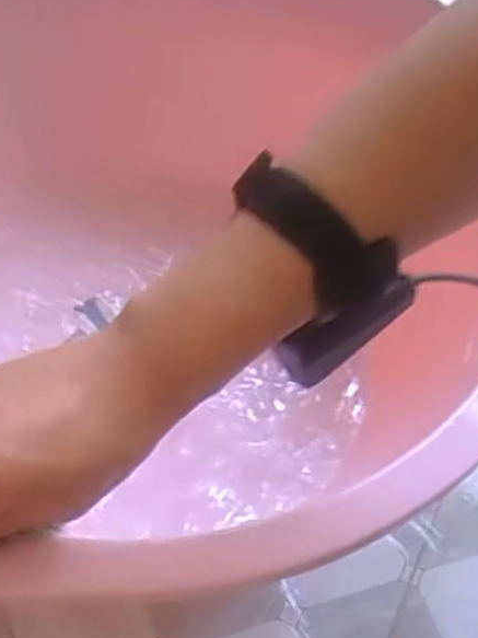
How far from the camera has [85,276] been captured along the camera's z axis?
0.725m

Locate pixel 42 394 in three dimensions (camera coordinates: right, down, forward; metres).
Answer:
(-0.082, 0.032, 0.307)

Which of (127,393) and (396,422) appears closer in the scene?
(127,393)

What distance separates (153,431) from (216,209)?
1.532ft

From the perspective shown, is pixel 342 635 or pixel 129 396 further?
pixel 342 635

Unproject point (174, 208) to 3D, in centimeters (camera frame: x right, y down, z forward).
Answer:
(-6.4, -10.2, 75.2)

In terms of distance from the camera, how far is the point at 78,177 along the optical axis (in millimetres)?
739

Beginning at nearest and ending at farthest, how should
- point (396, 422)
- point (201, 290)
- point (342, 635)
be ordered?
point (201, 290) < point (342, 635) < point (396, 422)

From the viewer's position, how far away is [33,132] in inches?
28.29

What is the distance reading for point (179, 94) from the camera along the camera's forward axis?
72.2cm

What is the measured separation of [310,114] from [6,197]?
11.28 inches

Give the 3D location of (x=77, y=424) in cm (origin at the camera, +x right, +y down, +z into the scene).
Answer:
(-6.7, 4.3, 30.1)

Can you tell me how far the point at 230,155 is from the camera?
728 mm

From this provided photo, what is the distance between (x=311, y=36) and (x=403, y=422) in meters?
0.318

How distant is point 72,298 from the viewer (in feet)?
2.325

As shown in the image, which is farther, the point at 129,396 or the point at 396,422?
the point at 396,422

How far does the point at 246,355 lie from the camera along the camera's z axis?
1.040 ft

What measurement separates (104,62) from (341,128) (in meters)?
0.470

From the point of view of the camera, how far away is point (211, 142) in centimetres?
72.9

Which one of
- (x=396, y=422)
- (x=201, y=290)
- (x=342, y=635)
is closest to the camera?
(x=201, y=290)

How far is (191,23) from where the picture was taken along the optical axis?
69.9 cm

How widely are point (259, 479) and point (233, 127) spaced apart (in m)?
0.320

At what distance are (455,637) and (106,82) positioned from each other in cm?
56.1
